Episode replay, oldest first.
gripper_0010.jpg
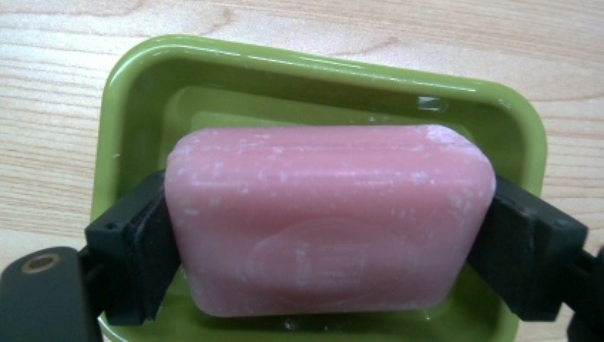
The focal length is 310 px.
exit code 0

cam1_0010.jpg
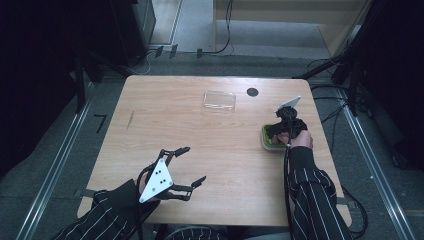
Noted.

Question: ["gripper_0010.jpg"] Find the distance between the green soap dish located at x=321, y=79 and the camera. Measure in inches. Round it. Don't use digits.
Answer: three inches

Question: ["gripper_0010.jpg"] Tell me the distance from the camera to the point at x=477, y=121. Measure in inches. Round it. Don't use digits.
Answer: four inches

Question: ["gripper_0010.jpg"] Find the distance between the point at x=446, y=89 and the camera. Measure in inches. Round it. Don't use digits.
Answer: three inches

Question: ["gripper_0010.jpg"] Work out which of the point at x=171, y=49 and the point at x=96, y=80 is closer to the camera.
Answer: the point at x=171, y=49

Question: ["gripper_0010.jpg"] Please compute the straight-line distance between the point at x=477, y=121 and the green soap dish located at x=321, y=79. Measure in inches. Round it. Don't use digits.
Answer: two inches

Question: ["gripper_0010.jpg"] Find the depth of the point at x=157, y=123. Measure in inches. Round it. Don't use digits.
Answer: four inches

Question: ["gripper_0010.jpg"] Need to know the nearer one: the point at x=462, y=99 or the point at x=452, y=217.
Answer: the point at x=452, y=217

